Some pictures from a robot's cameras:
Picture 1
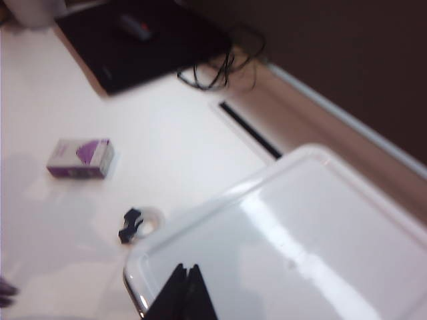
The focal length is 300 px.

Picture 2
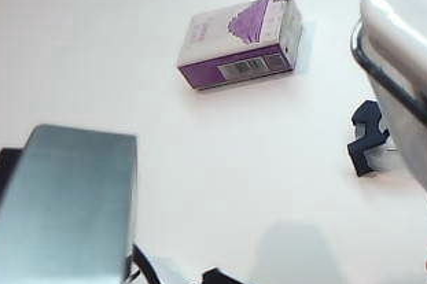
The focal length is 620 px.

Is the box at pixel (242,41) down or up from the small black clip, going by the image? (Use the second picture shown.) up
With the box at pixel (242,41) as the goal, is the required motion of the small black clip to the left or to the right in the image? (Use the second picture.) left
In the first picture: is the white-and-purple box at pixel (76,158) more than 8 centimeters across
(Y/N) N
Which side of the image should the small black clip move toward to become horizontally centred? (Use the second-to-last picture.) right
